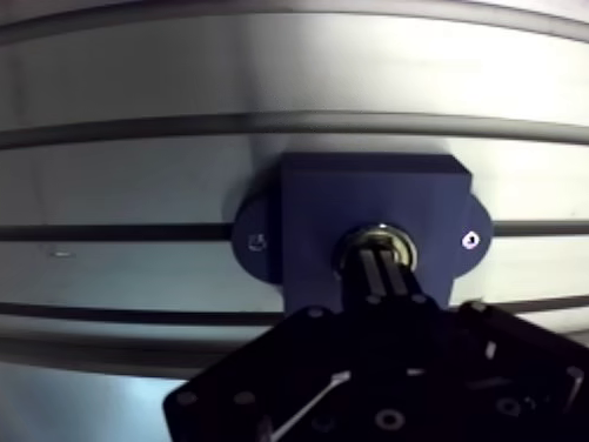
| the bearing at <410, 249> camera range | 6.9 inches. |
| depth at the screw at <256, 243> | 7.7 inches. |
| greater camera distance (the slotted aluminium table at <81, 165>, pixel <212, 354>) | Pixel <212, 354>. |
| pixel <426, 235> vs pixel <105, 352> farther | Pixel <105, 352>. |
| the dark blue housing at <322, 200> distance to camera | 6.8 inches. |
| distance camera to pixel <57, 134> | 7.2 inches. |
